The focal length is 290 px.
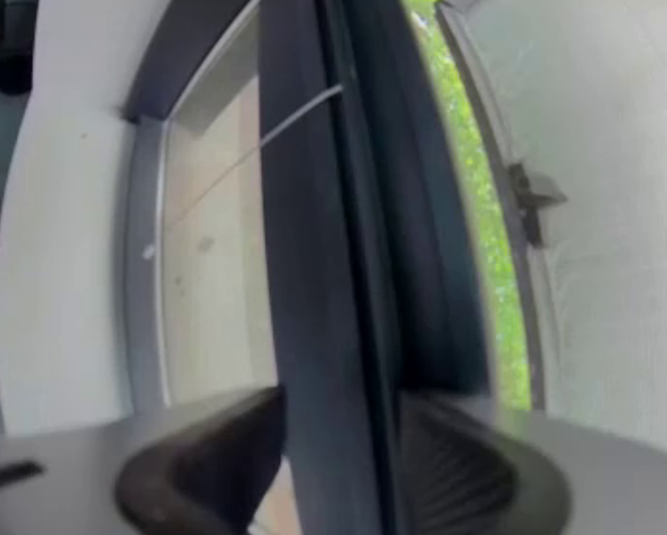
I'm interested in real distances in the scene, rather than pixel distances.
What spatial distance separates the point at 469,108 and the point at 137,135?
2.570 feet

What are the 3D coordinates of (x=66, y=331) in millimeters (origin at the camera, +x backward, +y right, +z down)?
(-496, -582, 150)

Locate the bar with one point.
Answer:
(320, 247)

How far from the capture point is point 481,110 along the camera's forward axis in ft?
1.164

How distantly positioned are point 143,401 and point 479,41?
38.50 inches

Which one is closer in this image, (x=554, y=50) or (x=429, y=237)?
(x=429, y=237)

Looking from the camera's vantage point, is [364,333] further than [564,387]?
No

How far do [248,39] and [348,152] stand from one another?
553 mm

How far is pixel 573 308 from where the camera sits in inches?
11.85

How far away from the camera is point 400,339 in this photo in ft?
0.385

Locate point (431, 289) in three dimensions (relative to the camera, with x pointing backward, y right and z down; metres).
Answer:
(-0.112, 0.039, 0.009)

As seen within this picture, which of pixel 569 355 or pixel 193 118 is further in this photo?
pixel 193 118

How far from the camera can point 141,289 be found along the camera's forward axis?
0.597 metres

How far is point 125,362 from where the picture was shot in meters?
0.574

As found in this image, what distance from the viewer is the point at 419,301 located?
0.376 ft

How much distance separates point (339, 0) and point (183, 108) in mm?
679

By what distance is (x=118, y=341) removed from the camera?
57.1 cm

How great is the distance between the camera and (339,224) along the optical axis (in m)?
0.124
